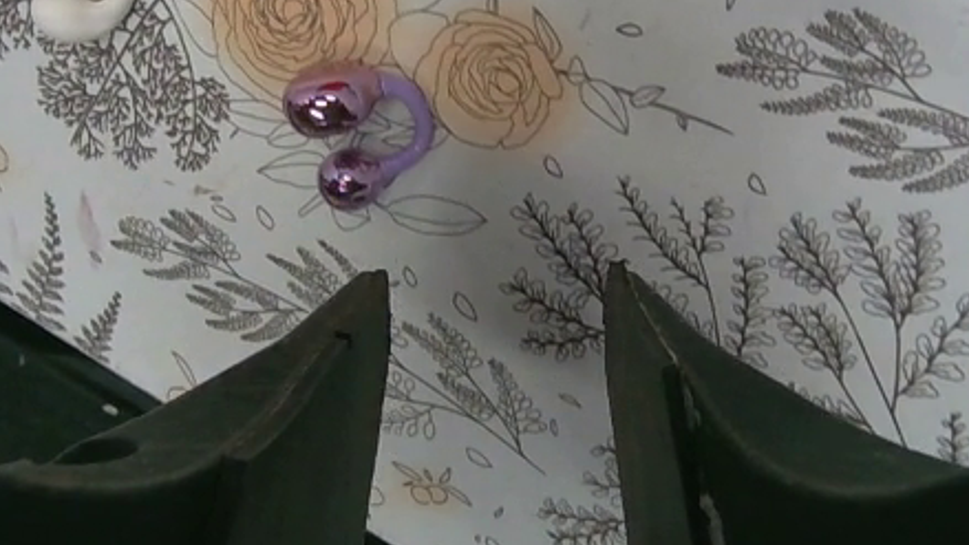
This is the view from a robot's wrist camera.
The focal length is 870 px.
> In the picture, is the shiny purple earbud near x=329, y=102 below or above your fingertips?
above
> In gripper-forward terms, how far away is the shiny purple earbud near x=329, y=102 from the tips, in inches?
1.3
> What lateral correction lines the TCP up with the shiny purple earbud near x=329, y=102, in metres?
left: 0.031
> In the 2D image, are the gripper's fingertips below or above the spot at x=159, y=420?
above
